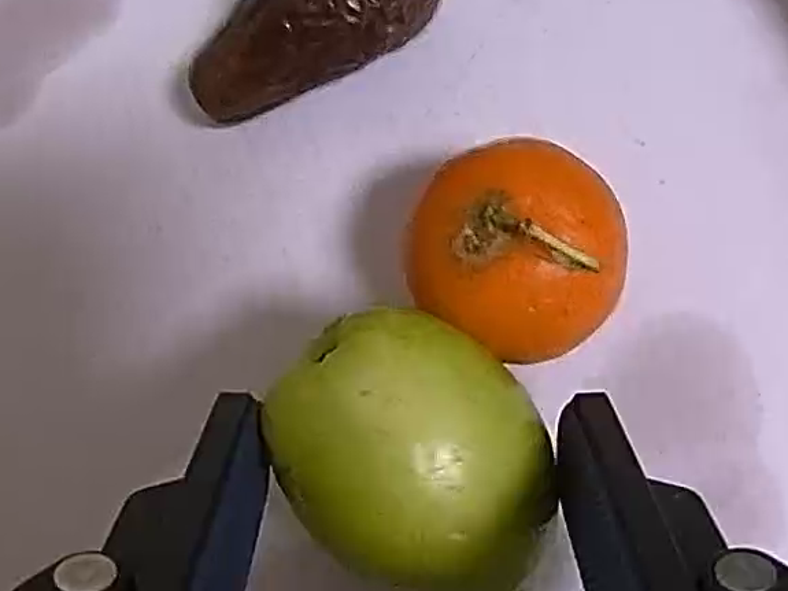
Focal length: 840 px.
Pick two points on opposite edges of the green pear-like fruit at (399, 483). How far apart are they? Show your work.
True size: about 3.4 cm
Edges: (337, 559), (500, 363)
Size in the image = sqrt((500 - 337)^2 + (559 - 363)^2) = 255 px
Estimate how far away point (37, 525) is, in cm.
15.0
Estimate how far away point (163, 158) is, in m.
0.17
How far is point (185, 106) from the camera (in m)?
0.18
